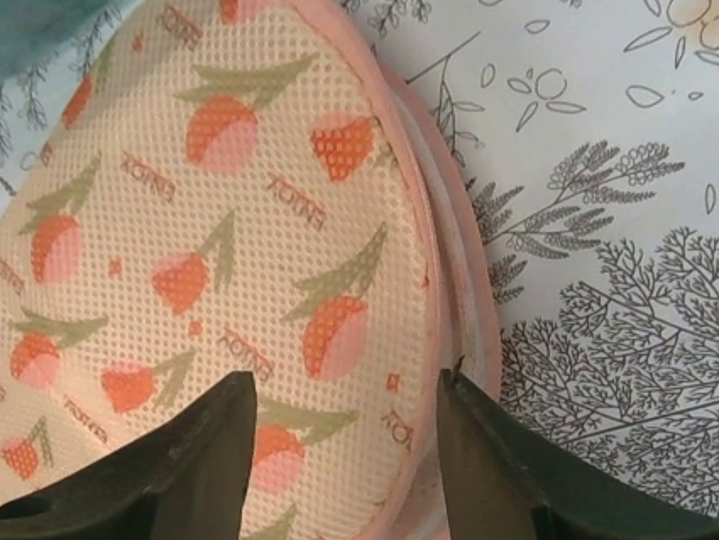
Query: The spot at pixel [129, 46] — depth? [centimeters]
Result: about 20.8 cm
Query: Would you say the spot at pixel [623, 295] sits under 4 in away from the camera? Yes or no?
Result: no
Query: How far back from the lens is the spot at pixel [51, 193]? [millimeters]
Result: about 229 mm
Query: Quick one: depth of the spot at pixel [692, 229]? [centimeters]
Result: about 17.6 cm
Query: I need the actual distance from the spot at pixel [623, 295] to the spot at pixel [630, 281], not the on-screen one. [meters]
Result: about 0.004 m
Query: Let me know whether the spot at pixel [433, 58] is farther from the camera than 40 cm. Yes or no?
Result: no
